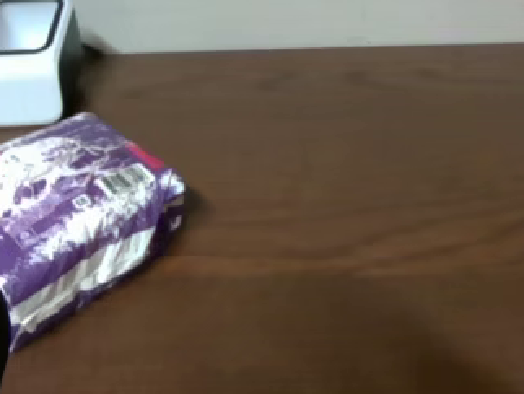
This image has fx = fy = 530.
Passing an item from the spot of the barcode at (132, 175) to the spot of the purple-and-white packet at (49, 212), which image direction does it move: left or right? left
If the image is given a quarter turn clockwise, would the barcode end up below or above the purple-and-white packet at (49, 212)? below
